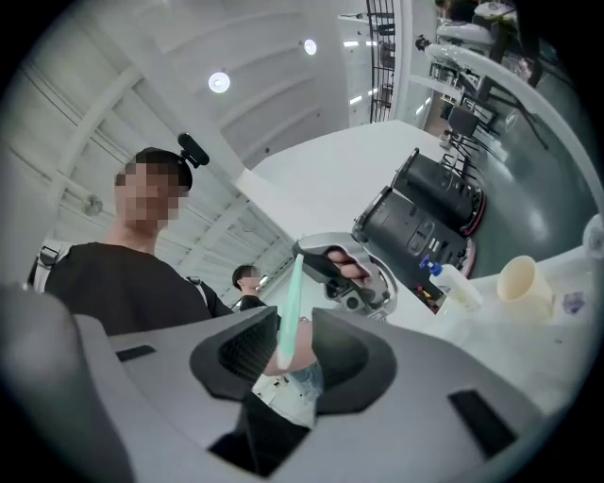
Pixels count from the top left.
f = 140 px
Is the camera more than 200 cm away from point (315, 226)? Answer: No
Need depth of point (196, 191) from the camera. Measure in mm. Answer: Approximately 1498 mm
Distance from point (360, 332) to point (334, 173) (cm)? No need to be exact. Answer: Approximately 251 cm
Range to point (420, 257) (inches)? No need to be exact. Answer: Approximately 35 in
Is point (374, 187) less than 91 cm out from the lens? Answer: No
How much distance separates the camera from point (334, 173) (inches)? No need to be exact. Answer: Approximately 87 in
